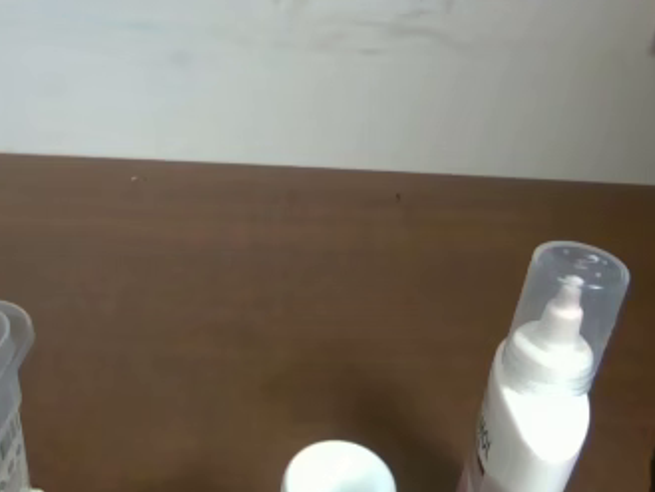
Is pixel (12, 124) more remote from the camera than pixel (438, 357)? yes
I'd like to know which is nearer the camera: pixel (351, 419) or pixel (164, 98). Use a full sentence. Of pixel (351, 419) and pixel (164, 98), nearest the camera position is pixel (351, 419).
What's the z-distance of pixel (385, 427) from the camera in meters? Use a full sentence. The camera is separated from pixel (385, 427) by 0.338 m.
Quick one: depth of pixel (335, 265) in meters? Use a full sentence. Looking through the camera, pixel (335, 265) is about 0.473 m away.
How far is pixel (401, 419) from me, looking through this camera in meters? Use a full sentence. Pixel (401, 419) has a depth from the camera of 0.344 m.
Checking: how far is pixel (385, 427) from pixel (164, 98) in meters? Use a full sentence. The estimated distance from pixel (164, 98) to pixel (385, 427) is 0.401 m.
